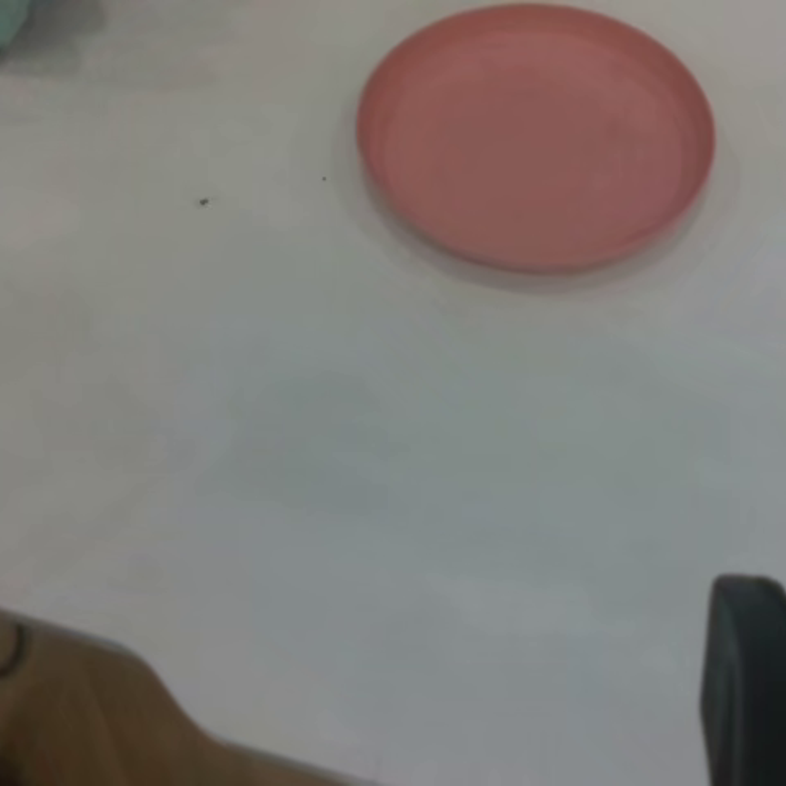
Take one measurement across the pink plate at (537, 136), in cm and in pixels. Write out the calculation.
Real span ~ 20.4 cm
Opposite edges: (357, 138), (714, 138)
Span in the image = 714 - 357 = 357 px
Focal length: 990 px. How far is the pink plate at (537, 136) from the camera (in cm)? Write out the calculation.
Distance = focal length * real span / span in the image = 990 * 20.4 / 357 = 56.6 cm
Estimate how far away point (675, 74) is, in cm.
59.9
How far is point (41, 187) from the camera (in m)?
0.56
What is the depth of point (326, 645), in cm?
43.2
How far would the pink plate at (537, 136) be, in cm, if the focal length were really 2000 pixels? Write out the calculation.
Distance = focal length * real span / span in the image = 2000 * 20.4 / 357 = 114.3 cm
